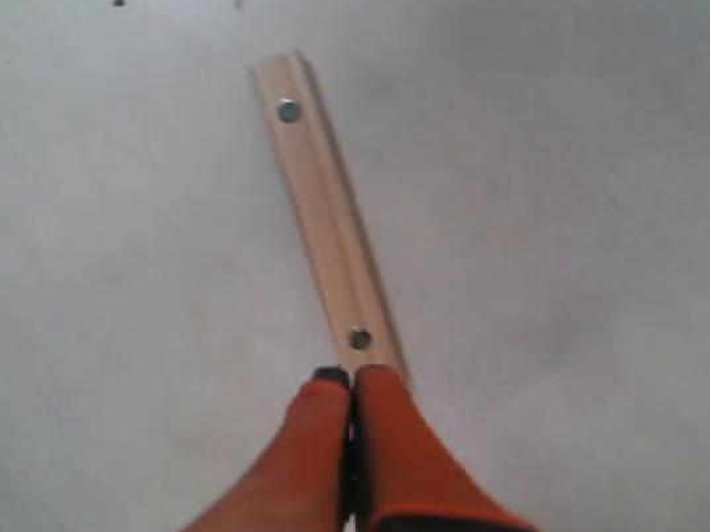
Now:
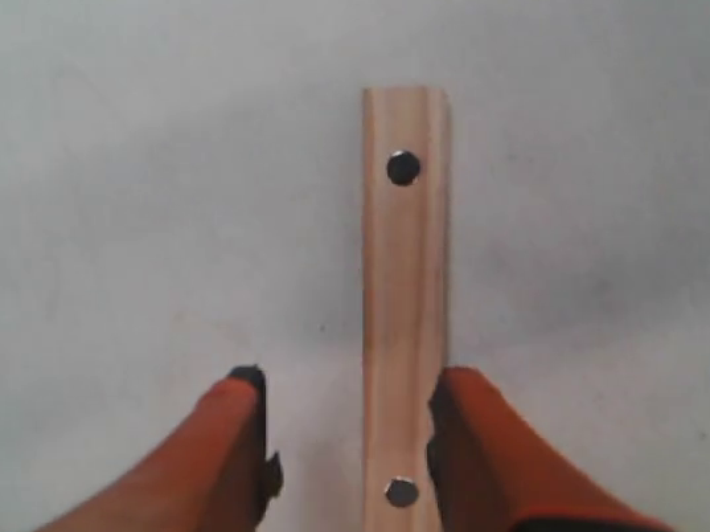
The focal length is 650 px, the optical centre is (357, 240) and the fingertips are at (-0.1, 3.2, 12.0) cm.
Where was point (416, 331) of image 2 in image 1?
[336, 229]
